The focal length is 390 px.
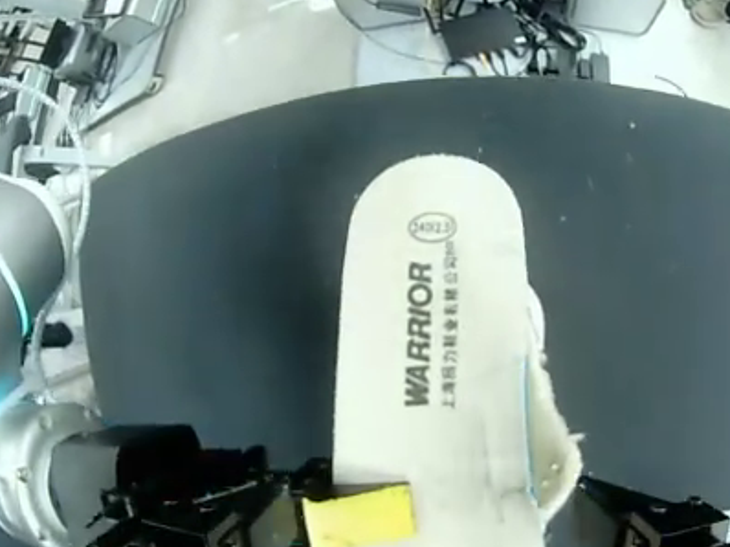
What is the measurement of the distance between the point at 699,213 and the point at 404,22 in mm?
976

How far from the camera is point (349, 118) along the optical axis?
312mm

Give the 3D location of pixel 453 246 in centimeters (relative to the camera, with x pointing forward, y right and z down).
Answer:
(13.6, 3.1, -1.0)

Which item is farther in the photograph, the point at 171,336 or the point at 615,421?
the point at 171,336

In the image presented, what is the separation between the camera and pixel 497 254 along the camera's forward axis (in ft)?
0.43

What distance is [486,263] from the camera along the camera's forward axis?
0.431 ft

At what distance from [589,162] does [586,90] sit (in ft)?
0.20

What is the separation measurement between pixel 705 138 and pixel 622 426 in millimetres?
253

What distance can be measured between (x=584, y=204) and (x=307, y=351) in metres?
0.26

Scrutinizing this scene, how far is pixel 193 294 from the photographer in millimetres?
381

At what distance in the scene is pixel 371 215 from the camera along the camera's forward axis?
0.15 meters

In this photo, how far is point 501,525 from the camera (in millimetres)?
108

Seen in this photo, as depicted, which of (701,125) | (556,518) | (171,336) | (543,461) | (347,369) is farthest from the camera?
(171,336)

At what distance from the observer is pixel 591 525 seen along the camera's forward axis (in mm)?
74

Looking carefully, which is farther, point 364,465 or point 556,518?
point 556,518

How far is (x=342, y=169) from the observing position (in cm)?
31.5

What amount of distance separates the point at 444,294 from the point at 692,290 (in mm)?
234

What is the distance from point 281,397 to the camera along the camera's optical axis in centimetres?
34.9

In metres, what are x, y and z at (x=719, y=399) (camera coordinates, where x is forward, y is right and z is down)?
(0.207, 0.290, 0.089)

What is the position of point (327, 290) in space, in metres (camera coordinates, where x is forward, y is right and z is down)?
(0.324, -0.031, 0.014)

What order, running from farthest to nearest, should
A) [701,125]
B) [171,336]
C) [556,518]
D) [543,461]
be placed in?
1. [171,336]
2. [556,518]
3. [701,125]
4. [543,461]

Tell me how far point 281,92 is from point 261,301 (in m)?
1.04

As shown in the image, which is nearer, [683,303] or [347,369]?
[347,369]
